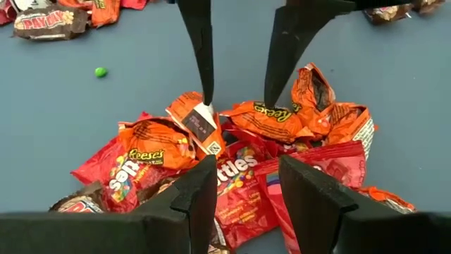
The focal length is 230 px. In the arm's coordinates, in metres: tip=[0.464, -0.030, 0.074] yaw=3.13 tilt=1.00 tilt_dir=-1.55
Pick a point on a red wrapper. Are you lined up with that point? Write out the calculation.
Red wrapper: at (244, 215)
Where the gripper would land, going straight down: (247, 211)
Gap right in the image ≈ -0.001 m
Gap up in the image ≈ -0.003 m
Image right, in the arm's axes = (cos(yaw), sin(yaw)) = (cos(3.13), sin(3.13)) = (-1.000, 0.012)
Image up, in the arm's axes = (-sin(yaw), cos(yaw)) = (-0.012, -1.000)
Move = gap right × image right + gap up × image up = -0.001 × (-1.000, 0.012) + (-0.003) × (-0.012, -1.000) = (0.001, 0.003) m
New position = tip + move = (0.464, -0.030) + (0.001, 0.003) = (0.465, -0.027) m
Distance to move = √(0.001² + 0.003²) = 0.003 m
Lined up (within 0.02 m)? 0.003 < 0.02, so yes
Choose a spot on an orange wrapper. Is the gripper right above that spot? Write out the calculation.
Orange wrapper: at (275, 123)
Where the gripper would land, going straight down: (247, 211)
Gap right in the image ≈ 0.025 m
Gap up in the image ≈ 0.060 m
Image right, in the arm's axes = (cos(yaw), sin(yaw)) = (cos(3.13), sin(3.13)) = (-1.000, 0.012)
Image up, in the arm's axes = (-sin(yaw), cos(yaw)) = (-0.012, -1.000)
Move = gap right × image right + gap up × image up = 0.025 × (-1.000, 0.012) + 0.060 × (-0.012, -1.000) = (-0.026, -0.060) m
New position = tip + move = (0.464, -0.030) + (-0.026, -0.060) = (0.438, -0.090) m
Distance to move = √((-0.026)² + (-0.060)²) = 0.065 m
Lined up (within 0.02 m)? 0.065 ≥ 0.02, so no
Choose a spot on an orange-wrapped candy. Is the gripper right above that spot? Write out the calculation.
Orange-wrapped candy: at (312, 92)
Where the gripper would land, going straight down: (247, 211)
Gap right in the image ≈ 0.067 m
Gap up in the image ≈ 0.104 m
Image right, in the arm's axes = (cos(yaw), sin(yaw)) = (cos(3.13), sin(3.13)) = (-1.000, 0.012)
Image up, in the arm's axes = (-sin(yaw), cos(yaw)) = (-0.012, -1.000)
Move = gap right × image right + gap up × image up = 0.067 × (-1.000, 0.012) + 0.104 × (-0.012, -1.000) = (-0.068, -0.103) m
New position = tip + move = (0.464, -0.030) + (-0.068, -0.103) = (0.396, -0.133) m
Distance to move = √((-0.068)² + (-0.103)²) = 0.123 m
Lined up (within 0.02 m)? 0.123 ≥ 0.02, so no
